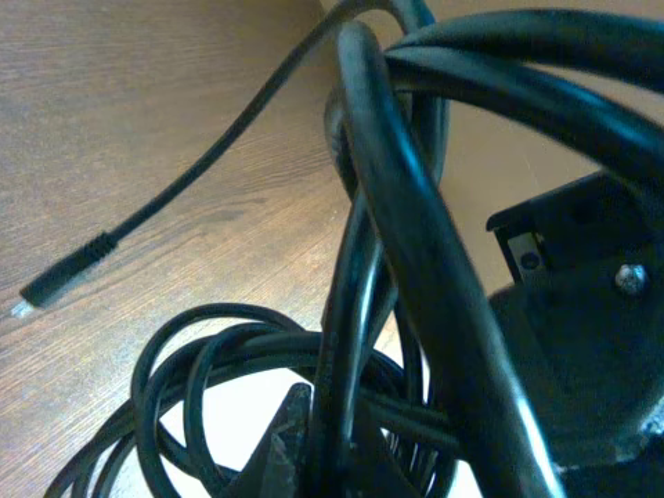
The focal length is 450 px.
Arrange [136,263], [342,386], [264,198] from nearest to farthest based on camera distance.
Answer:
[342,386] < [136,263] < [264,198]

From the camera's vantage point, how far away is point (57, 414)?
303mm

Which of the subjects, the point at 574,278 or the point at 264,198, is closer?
the point at 574,278

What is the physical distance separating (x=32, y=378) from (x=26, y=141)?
17.9 centimetres

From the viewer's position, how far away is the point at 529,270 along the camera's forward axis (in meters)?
0.152

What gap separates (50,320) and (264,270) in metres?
0.209

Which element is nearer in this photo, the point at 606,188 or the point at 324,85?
the point at 606,188

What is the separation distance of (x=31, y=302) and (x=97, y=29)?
0.268 m

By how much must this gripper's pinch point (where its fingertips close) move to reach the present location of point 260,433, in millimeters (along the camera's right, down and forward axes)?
(-65, 136, 316)

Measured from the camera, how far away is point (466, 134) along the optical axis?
0.747m

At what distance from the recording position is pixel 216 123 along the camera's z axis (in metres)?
0.496

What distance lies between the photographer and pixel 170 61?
0.477 m

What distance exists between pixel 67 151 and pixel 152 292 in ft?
0.440

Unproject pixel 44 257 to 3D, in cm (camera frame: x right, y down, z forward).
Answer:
(-21.1, 0.7, 32.9)

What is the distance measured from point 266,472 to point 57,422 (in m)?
0.312

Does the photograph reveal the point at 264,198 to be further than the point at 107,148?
Yes

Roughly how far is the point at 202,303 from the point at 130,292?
0.066 meters

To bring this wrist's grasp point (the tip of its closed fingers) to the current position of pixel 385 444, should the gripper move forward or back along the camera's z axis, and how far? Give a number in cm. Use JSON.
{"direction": "back", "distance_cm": 2.7}

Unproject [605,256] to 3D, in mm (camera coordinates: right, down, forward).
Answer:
(84, 2, 137)

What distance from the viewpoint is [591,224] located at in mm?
139

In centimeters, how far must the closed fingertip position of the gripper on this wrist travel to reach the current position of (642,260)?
9.1

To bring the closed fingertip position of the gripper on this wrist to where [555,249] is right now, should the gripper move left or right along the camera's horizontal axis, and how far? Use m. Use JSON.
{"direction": "right", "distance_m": 0.074}

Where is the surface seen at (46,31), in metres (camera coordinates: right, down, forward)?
(-0.247, -0.188, 0.386)

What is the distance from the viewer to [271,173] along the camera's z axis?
535 millimetres

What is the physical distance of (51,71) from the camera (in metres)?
0.377

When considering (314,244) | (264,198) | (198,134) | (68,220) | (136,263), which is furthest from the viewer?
(314,244)

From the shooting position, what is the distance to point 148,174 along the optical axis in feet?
1.356
